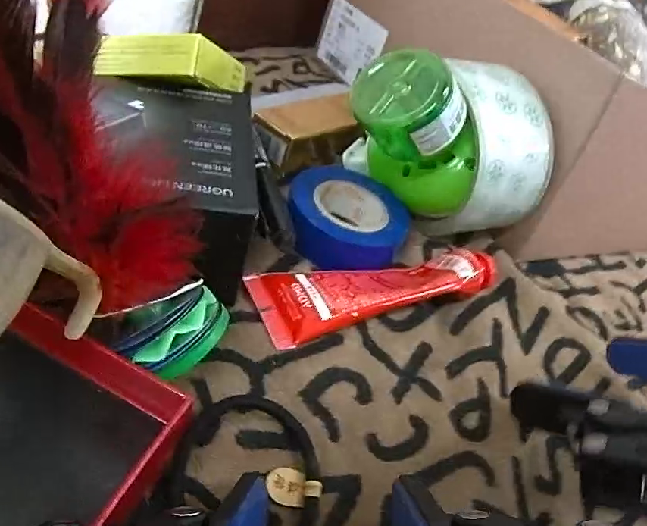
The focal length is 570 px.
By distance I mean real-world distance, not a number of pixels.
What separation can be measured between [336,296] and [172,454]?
0.303 feet

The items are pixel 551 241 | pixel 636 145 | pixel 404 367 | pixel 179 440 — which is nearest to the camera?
pixel 179 440

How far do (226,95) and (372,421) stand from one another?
155 mm

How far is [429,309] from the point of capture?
0.794ft

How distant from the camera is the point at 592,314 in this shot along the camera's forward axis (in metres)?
0.278

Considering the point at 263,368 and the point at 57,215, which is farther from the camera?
the point at 263,368

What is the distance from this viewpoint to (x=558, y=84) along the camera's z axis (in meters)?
0.253

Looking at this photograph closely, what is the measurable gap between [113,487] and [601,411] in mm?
151

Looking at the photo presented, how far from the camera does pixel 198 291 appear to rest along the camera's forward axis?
0.170 m

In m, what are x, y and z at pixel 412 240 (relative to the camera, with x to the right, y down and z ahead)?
(0.044, -0.011, 0.277)

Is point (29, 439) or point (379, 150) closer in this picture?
point (29, 439)

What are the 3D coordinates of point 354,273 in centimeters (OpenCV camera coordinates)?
(1.3, 0.4, 23.6)

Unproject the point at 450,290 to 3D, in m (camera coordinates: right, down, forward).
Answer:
(0.055, 0.011, 0.244)

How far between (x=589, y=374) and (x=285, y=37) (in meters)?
0.359

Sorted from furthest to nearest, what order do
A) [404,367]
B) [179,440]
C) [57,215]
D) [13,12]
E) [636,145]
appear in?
1. [636,145]
2. [404,367]
3. [179,440]
4. [57,215]
5. [13,12]

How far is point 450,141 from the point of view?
0.766 ft

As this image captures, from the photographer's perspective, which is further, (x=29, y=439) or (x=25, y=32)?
(x=29, y=439)

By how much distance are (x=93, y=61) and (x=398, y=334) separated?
153mm

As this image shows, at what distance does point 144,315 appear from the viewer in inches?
6.13

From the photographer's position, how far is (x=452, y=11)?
1.006ft

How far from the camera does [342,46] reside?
0.409m

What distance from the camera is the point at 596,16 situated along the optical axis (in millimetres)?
284

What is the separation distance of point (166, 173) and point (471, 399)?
0.453 ft
